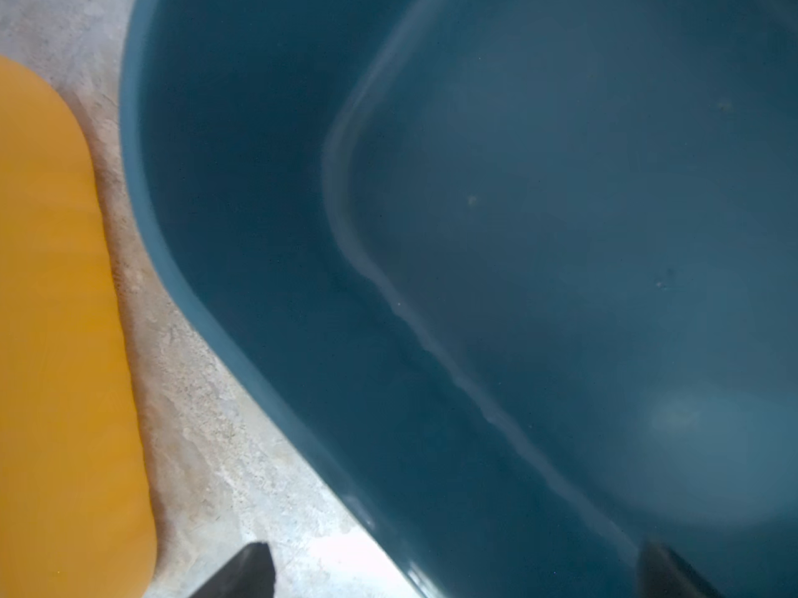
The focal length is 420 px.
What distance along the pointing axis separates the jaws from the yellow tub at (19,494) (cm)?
3.3
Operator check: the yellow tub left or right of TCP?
left
